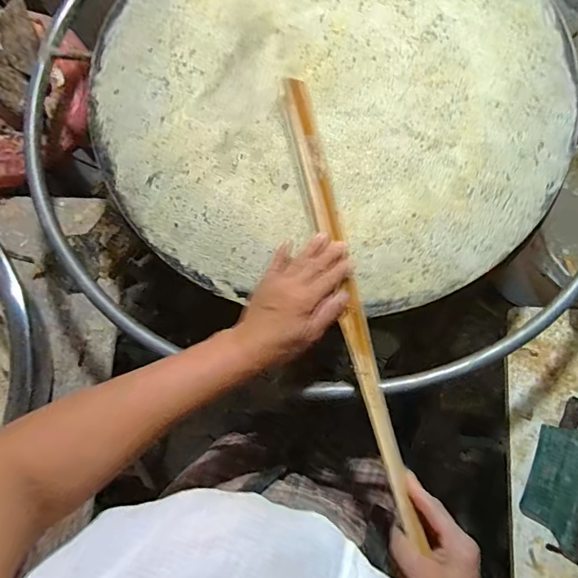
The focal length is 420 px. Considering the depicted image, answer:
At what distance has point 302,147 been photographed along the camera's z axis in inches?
20.03

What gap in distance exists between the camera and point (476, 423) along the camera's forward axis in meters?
1.195

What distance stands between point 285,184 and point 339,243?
4.25 inches

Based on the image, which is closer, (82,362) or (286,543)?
(286,543)

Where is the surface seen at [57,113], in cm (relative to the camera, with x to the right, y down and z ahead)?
(-38.6, -30.4, 76.1)

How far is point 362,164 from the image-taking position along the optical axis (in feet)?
1.687

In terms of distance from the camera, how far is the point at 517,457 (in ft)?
2.026

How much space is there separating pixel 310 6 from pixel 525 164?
364 mm

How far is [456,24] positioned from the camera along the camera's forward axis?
20.78 inches

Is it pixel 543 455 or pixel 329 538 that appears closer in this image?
pixel 329 538

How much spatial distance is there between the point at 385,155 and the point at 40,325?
0.617 metres

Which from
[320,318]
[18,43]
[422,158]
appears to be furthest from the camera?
[18,43]

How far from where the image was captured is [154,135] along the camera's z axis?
1.835 ft

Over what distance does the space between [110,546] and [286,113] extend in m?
0.460

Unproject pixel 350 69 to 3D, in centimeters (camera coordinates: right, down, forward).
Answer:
(8.4, -29.6, 53.7)

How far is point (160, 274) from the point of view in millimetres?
1324

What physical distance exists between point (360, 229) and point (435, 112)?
7.40 inches

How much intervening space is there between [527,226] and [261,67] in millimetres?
399

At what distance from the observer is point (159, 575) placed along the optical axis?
0.774 feet

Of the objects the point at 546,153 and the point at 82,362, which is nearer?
the point at 546,153

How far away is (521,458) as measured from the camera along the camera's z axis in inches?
24.23

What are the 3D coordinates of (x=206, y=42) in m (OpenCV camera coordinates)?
(-0.108, -0.337, 0.568)

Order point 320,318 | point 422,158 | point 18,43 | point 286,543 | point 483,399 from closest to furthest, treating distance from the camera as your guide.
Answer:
1. point 286,543
2. point 320,318
3. point 422,158
4. point 18,43
5. point 483,399
